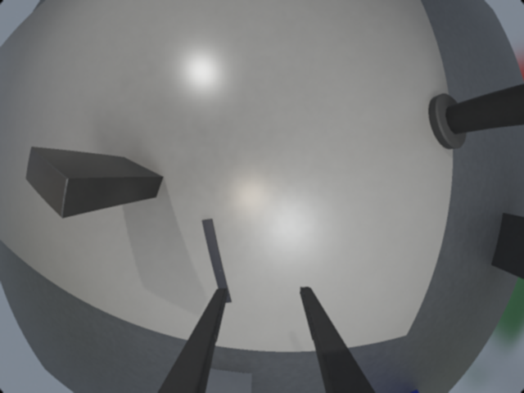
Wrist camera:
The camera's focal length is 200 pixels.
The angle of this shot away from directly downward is 5°.
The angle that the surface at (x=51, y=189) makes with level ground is 0°.
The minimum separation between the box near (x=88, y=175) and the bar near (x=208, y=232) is 6 cm.
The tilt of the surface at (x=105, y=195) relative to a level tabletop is 90°.
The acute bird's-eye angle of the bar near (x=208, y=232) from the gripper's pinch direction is 82°.
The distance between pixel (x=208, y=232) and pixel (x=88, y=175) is 15 cm.
